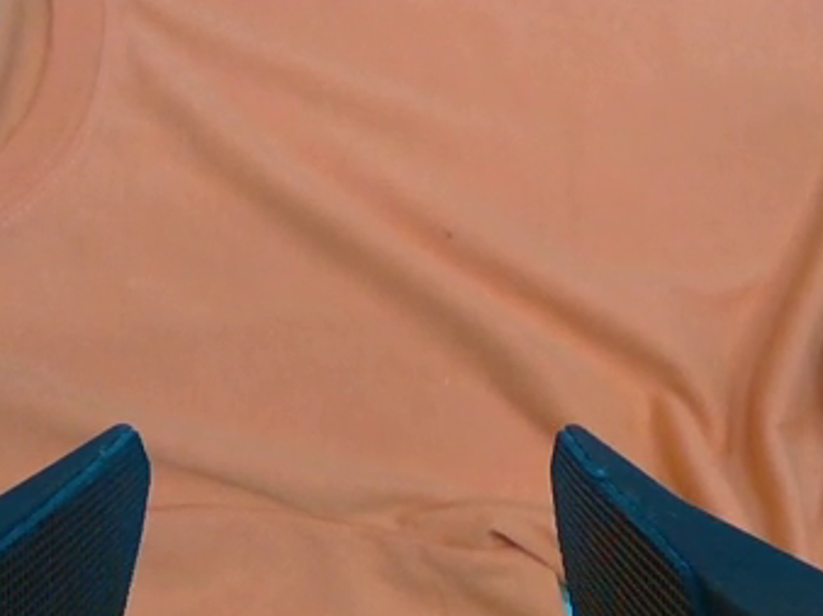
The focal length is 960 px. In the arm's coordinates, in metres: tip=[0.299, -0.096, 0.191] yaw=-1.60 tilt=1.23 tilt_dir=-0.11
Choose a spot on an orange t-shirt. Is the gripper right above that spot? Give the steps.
Orange t-shirt: pixel (429, 101)
Where the gripper would land: (253, 565)
Offset right in the image ≈ 0.062 m
Offset up in the image ≈ 0.180 m
Image right, in the arm's axes = (cos(yaw), sin(yaw)) = (cos(-1.60), sin(-1.60)) = (-0.029, -1.000)
Image up, in the arm's axes = (-sin(yaw), cos(yaw)) = (1.000, -0.029)
Move = offset right × image right + offset up × image up = 0.062 × (-0.029, -1.000) + 0.180 × (1.000, -0.029) = (0.178, -0.067) m
Goal = tip + move = (0.299, -0.096) + (0.178, -0.067) = (0.477, -0.163) m
Distance to move = √(0.178² + (-0.067)²) = 0.190 m
Lined up (within 0.02 m)? 0.190 ≥ 0.02, so no
